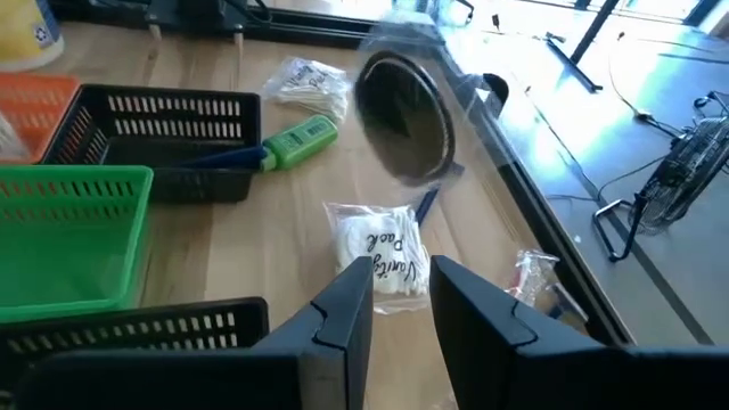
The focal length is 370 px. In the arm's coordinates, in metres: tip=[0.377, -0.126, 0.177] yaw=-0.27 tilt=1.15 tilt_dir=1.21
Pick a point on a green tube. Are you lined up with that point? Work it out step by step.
Green tube: at (299, 139)
Where the gripper would land if it went straight down: below the image
Offset right in the image ≈ -0.060 m
Offset up in the image ≈ 0.253 m
Image right, in the arm's axes = (cos(yaw), sin(yaw)) = (cos(-0.27), sin(-0.27)) = (0.964, -0.267)
Image up, in the arm's axes = (-sin(yaw), cos(yaw)) = (0.267, 0.964)
Move = offset right × image right + offset up × image up = -0.060 × (0.964, -0.267) + 0.253 × (0.267, 0.964) = (0.010, 0.260) m
Goal = tip + move = (0.377, -0.126) + (0.010, 0.260) = (0.387, 0.134) m
Length of the move = √(0.010² + 0.260²) = 0.260 m
Lined up (within 0.02 m)? 0.260 ≥ 0.02, so no
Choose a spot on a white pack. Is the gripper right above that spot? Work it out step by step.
White pack: at (382, 246)
Where the gripper would land if it went straight down: below the image
Offset right in the image ≈ 0.027 m
Offset up in the image ≈ 0.129 m
Image right, in the arm's axes = (cos(yaw), sin(yaw)) = (cos(-0.27), sin(-0.27)) = (0.964, -0.267)
Image up, in the arm's axes = (-sin(yaw), cos(yaw)) = (0.267, 0.964)
Move = offset right × image right + offset up × image up = 0.027 × (0.964, -0.267) + 0.129 × (0.267, 0.964) = (0.060, 0.117) m
Goal = tip + move = (0.377, -0.126) + (0.060, 0.117) = (0.437, -0.009) m
Length of the move = √(0.060² + 0.117²) = 0.131 m
Lined up (within 0.02 m)? 0.131 ≥ 0.02, so no
